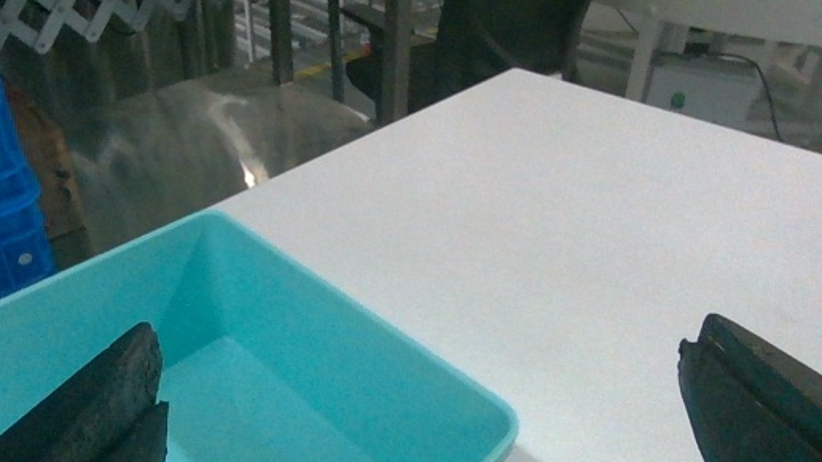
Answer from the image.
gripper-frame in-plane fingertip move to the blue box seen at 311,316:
43 millimetres left / 176 millimetres down
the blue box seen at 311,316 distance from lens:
361 millimetres
